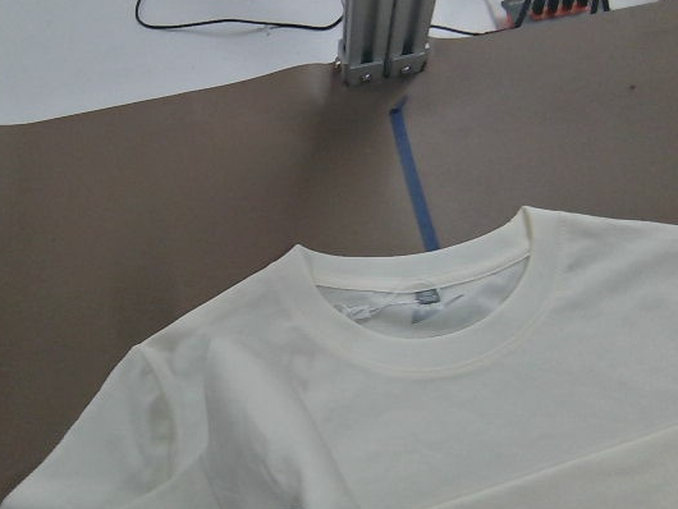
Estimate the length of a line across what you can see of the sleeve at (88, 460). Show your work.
Physical size ≈ 6.3 cm
Edges: (63, 439), (135, 499)
Size in the image = √((135 - 63)² + (499 - 439)²) = 94 px
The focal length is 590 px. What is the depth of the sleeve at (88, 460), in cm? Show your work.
Depth = focal length · physical size / size in the image = 590 · 6.3 / 94 = 39.5 cm
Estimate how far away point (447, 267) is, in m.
0.42
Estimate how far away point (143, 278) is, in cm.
43.7
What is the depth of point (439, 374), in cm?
38.5
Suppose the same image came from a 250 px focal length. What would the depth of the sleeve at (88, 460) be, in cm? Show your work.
Depth = focal length · physical size / size in the image = 250 · 6.3 / 94 = 16.8 cm
